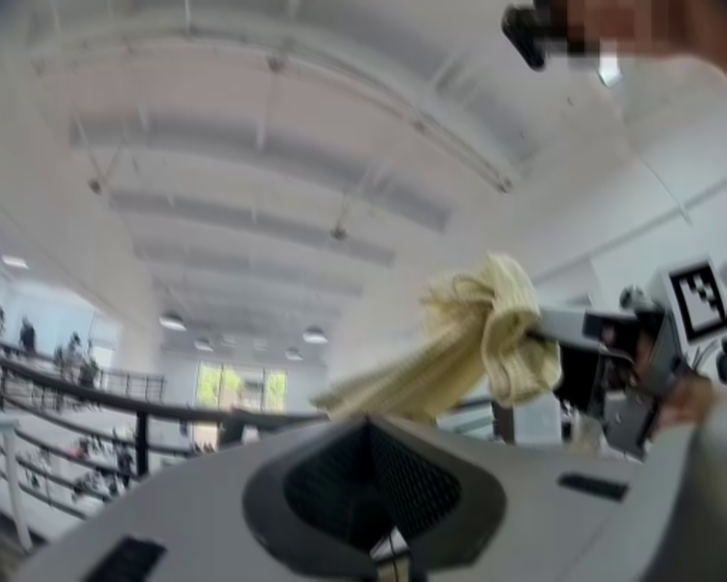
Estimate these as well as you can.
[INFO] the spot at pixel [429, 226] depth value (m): 3.29
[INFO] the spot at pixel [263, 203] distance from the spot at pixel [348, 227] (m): 1.47
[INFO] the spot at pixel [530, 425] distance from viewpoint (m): 3.01
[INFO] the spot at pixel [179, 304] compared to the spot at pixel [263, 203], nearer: spot at pixel [263, 203]
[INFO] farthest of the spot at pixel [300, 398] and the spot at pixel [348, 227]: spot at pixel [300, 398]
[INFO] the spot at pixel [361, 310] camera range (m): 5.53
